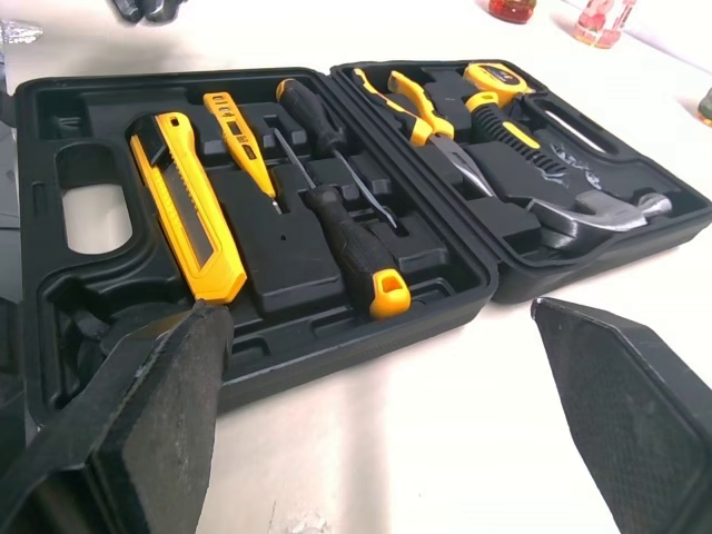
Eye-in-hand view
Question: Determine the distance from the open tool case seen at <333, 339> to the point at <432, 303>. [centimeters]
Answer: Somewhere around 5.0 centimeters.

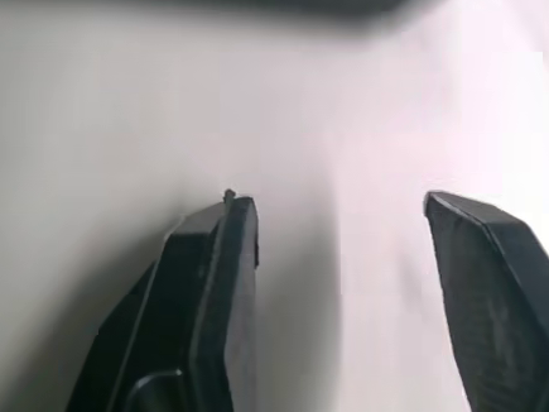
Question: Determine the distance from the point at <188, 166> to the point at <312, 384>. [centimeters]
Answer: Somewhere around 5.1 centimeters.

